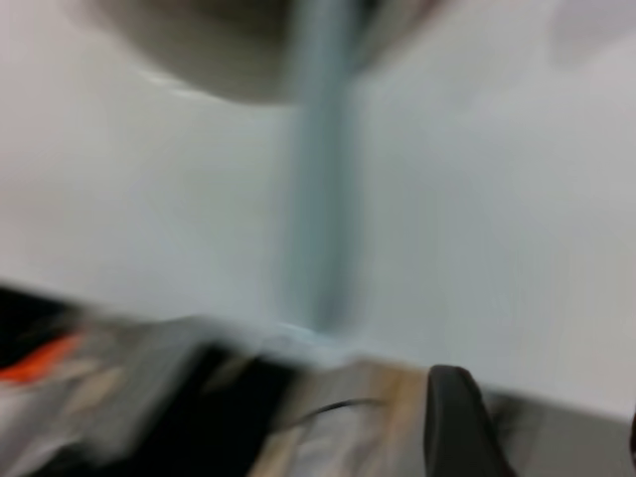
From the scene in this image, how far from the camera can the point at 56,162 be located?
0.393m

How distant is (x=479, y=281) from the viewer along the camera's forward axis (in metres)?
0.290

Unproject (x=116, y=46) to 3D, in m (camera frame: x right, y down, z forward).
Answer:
(-0.091, -0.092, 0.283)

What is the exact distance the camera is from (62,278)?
0.542 metres

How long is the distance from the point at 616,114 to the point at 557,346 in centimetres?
14.1

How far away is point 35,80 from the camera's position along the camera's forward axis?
0.335 metres

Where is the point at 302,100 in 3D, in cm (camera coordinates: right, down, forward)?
(-0.4, -6.0, 25.2)

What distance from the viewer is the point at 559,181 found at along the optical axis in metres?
0.226

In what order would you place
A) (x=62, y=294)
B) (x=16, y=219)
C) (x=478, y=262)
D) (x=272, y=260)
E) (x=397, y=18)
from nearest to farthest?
(x=397, y=18) < (x=478, y=262) < (x=272, y=260) < (x=16, y=219) < (x=62, y=294)

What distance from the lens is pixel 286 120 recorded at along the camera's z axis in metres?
0.267

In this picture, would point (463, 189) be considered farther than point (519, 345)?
No

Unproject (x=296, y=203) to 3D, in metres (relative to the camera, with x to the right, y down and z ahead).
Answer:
(-0.008, -0.021, 0.309)

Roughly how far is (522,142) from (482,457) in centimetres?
15.6

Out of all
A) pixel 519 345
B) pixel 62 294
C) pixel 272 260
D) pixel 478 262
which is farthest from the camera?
pixel 62 294

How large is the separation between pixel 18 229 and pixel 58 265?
0.044 m

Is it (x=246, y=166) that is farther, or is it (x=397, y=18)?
(x=246, y=166)

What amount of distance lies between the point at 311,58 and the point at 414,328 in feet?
0.576

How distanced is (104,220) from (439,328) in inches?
9.52

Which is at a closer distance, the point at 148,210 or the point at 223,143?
the point at 223,143

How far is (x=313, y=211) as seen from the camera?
0.308 m

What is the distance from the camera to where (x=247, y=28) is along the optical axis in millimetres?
235

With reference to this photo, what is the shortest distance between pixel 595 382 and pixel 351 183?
161 millimetres

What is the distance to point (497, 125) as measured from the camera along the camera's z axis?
0.219 metres
